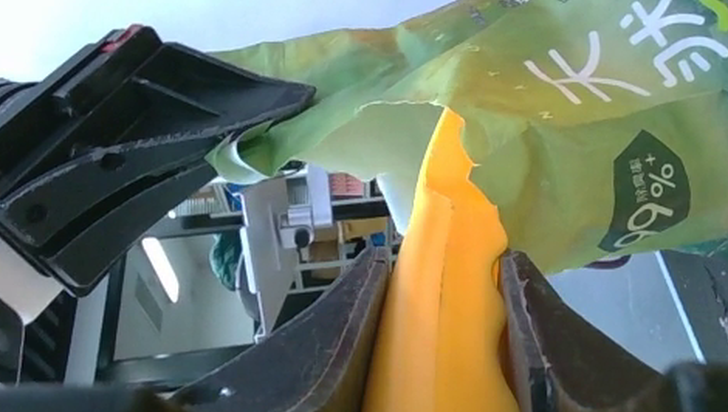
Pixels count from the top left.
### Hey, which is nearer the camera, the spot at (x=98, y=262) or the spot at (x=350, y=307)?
spot at (x=350, y=307)

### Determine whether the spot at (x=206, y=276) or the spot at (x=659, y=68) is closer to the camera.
spot at (x=659, y=68)

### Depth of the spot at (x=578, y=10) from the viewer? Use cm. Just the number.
21.6

